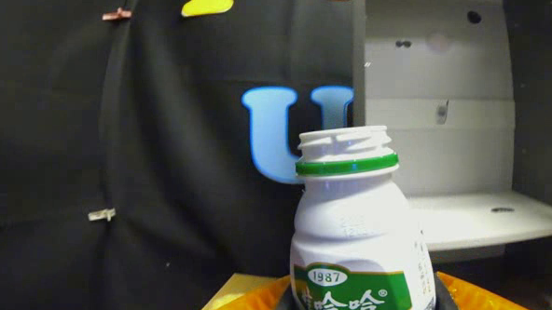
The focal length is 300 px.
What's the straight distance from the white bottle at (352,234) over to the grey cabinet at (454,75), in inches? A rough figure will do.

I get 24 inches.

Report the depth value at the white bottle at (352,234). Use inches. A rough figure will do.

4 inches or so.

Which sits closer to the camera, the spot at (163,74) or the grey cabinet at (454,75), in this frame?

The grey cabinet at (454,75) is closer.

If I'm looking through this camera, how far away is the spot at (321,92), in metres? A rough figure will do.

Maybe 0.76 metres.

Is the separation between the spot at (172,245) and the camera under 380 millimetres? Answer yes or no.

no

